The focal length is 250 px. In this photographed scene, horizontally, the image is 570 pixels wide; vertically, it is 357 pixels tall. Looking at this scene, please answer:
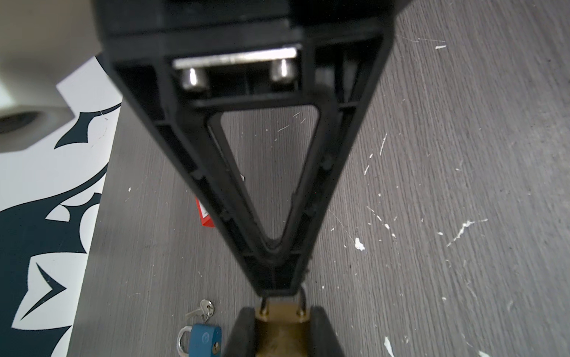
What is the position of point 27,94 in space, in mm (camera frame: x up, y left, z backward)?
(24, 79, -75)

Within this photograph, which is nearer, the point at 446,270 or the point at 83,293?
the point at 446,270

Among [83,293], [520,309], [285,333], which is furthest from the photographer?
[83,293]

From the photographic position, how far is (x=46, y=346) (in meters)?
0.431

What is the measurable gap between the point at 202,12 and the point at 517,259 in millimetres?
226

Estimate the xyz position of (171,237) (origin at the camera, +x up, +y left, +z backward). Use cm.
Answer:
(-8.0, 16.6, -36.0)

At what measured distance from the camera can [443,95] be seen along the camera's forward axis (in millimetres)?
222

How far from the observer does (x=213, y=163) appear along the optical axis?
0.239 feet

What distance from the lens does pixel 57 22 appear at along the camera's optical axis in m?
0.070

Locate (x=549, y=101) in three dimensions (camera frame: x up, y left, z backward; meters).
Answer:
(0.052, -0.192, -0.184)

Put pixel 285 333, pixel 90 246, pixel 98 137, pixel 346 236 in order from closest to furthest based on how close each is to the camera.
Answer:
1. pixel 285 333
2. pixel 346 236
3. pixel 90 246
4. pixel 98 137

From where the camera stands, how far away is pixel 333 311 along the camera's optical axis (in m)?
0.219

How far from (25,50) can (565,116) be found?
0.958 ft

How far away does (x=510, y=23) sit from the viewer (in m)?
0.211

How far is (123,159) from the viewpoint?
19.91 inches

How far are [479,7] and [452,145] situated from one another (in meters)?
0.124

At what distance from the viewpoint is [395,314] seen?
0.643 ft

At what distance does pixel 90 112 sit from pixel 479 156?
71.6 cm

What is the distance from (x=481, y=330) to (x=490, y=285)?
0.029 meters

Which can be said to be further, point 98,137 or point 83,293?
point 98,137

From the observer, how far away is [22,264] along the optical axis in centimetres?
42.6

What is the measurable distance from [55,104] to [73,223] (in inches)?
21.93

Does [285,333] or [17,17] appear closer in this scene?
[17,17]
